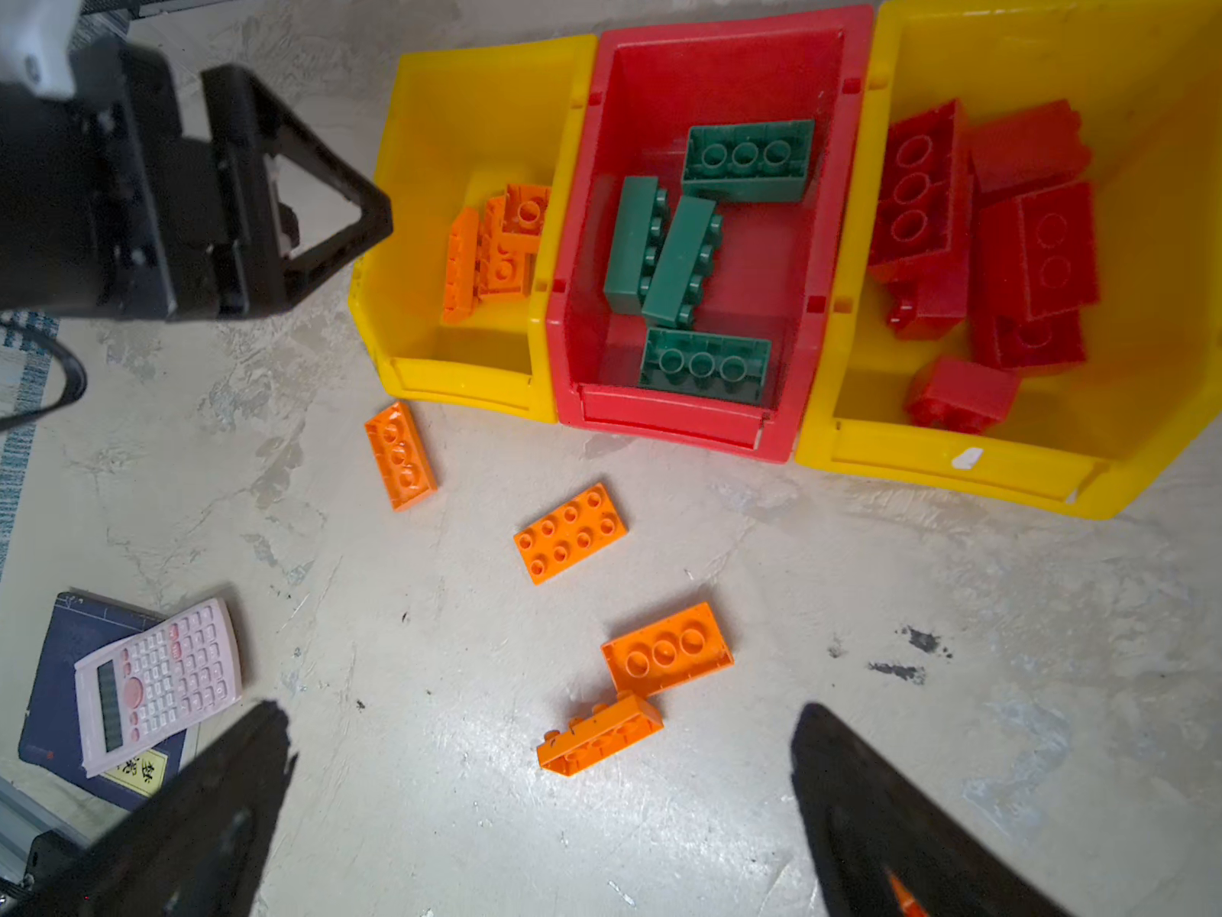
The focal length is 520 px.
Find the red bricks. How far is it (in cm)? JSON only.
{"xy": [1019, 238], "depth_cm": 20.9}
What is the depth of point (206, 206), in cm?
15.1
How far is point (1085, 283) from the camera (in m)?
0.212
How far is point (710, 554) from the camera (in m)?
0.287
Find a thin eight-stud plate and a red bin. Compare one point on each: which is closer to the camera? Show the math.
Thin eight-stud plate: at (569, 533), depth: about 30.6 cm
Red bin: at (672, 429), depth: about 26.7 cm
Comparison: 26.7 < 30.6
Closer to the camera: red bin
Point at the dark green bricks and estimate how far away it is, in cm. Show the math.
Position in the image: (672, 254)
Opposite edges: (662, 327), (708, 200)
Size in the image = sqrt((708 - 662)^2 + (327 - 200)^2) = 135 px
Real size: about 6.7 cm
Depth = focal length * real size / size in the image = 520 * 6.7 / 135 = 25.8 cm
